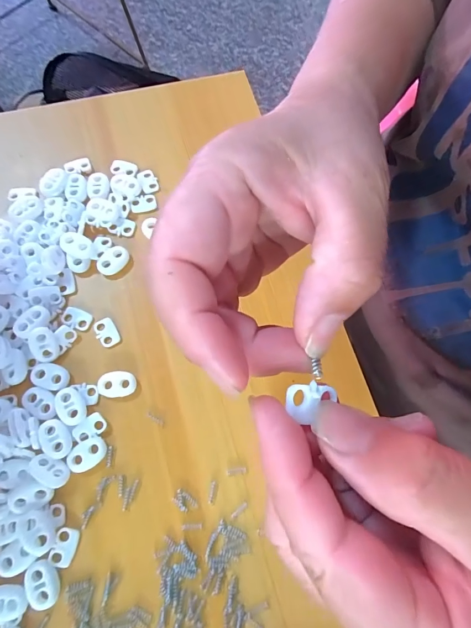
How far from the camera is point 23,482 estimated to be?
0.640 feet

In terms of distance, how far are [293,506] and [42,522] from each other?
16.7cm

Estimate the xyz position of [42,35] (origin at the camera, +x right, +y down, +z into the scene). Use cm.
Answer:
(-55.5, -80.1, 102.6)

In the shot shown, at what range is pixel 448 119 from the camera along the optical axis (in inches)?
7.02

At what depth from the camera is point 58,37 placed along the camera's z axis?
104.4 centimetres

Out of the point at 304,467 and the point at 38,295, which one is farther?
the point at 38,295

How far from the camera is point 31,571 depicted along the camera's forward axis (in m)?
0.185

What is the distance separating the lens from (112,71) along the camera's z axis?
582 mm

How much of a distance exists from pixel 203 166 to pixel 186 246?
26 millimetres

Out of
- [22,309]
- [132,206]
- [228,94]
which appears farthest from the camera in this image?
[228,94]

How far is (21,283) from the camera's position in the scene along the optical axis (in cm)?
22.5

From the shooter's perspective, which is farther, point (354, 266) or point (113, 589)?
point (113, 589)

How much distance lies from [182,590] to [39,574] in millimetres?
75

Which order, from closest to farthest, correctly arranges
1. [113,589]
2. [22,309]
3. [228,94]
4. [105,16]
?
[113,589], [22,309], [228,94], [105,16]

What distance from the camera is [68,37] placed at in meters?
1.048

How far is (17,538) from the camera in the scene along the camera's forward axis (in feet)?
0.615

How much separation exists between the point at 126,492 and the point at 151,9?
1355 millimetres

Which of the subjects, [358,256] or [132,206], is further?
[132,206]

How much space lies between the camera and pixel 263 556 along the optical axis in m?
0.197

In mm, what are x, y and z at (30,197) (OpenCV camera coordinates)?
(-141, -80, 244)

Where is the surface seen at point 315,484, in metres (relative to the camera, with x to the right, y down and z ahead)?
(0.021, 0.045, 0.094)

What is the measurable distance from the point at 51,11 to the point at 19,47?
15.7 centimetres

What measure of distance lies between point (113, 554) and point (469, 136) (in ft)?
0.917
